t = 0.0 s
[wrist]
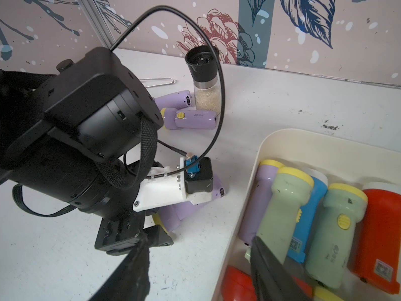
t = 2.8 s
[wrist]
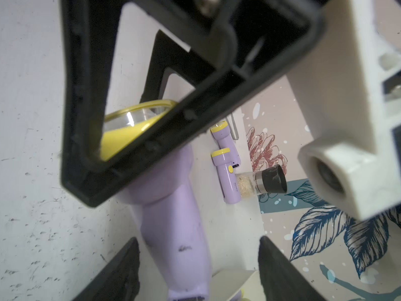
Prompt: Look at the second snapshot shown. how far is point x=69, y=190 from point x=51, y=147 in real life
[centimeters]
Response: 16.6 centimeters.

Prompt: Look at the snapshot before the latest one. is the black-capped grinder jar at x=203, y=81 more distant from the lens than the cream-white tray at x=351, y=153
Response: Yes.

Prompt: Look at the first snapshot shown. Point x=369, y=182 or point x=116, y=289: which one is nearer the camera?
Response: Point x=116, y=289.

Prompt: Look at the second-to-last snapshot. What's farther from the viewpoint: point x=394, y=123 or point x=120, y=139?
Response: Point x=394, y=123.

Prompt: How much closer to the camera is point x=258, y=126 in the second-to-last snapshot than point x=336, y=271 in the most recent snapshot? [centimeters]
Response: 10.3 centimeters.

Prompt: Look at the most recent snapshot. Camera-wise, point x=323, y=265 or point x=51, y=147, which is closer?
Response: Point x=51, y=147.

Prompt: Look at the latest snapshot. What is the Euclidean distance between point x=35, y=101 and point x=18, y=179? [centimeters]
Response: 7.6 centimeters.

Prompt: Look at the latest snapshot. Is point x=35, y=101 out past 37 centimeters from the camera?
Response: No.

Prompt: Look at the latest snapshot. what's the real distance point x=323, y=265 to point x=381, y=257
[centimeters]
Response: 13.0 centimeters.

